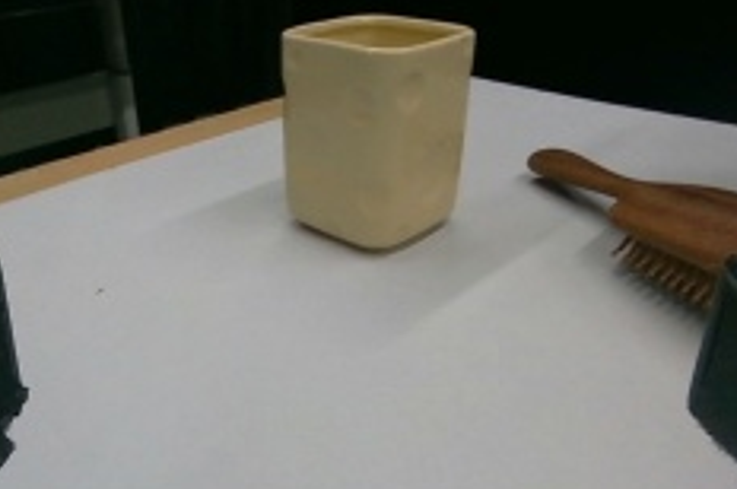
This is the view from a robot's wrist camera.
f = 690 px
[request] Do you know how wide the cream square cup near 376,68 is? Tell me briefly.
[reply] Maybe 9.7cm.
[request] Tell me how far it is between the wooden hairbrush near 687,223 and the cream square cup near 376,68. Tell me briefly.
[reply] Roughly 16.6cm in a straight line.
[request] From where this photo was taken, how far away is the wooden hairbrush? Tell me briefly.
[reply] Close to 32.8cm.
